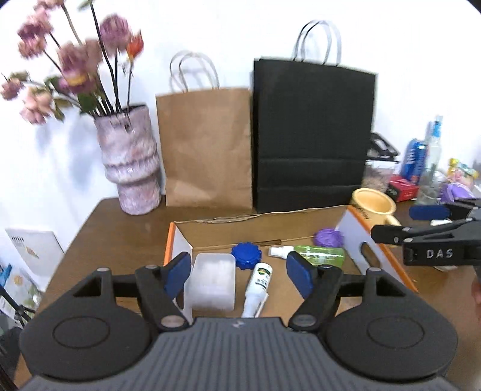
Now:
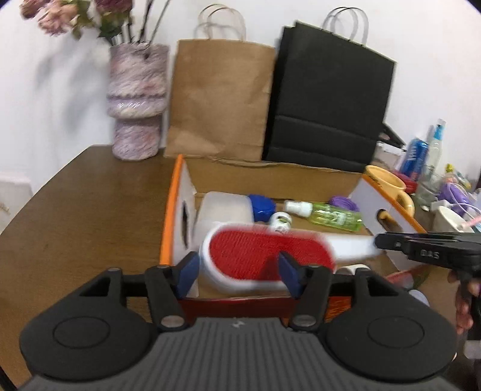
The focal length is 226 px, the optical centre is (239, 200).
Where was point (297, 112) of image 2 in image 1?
[278, 151]
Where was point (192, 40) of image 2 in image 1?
[168, 95]
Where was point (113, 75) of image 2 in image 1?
[103, 147]
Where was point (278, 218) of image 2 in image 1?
[258, 270]
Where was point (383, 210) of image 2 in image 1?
[366, 244]
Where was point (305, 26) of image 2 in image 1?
[272, 60]
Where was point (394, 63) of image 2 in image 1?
[375, 75]
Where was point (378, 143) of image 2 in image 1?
[367, 162]
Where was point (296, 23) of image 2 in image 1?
[262, 59]
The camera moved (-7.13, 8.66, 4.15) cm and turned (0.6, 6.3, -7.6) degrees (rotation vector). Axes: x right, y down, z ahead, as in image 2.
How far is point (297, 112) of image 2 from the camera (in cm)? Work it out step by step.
Same point in image 1: (278, 151)
Lens distortion: too large to triangulate
Estimated depth ≈ 40.1 cm
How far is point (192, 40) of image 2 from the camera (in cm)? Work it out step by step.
Same point in image 1: (168, 95)
Lens distortion: too large to triangulate
Estimated depth ≈ 37.3 cm
